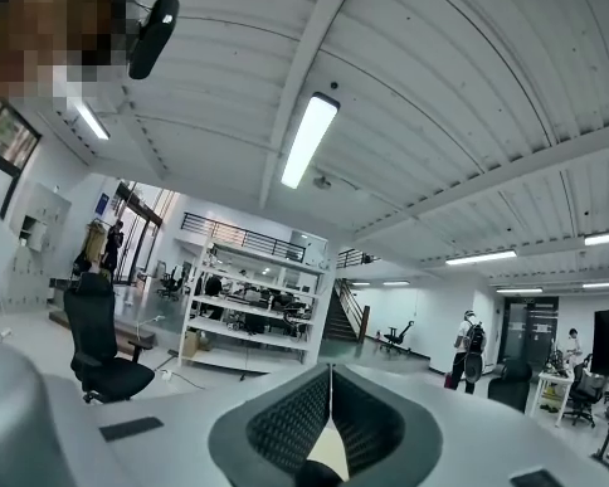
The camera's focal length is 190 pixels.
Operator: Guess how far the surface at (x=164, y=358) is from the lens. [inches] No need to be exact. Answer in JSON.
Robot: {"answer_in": 91}
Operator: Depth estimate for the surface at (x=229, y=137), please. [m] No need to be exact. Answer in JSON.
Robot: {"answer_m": 2.19}
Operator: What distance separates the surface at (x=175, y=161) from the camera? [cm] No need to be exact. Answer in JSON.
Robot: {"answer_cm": 290}
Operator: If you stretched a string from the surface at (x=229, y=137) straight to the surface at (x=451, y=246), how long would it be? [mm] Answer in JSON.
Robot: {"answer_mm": 4051}
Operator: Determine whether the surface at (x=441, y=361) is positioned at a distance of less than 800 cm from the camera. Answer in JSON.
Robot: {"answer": true}
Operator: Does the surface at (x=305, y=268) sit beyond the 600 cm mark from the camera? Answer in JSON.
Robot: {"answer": false}
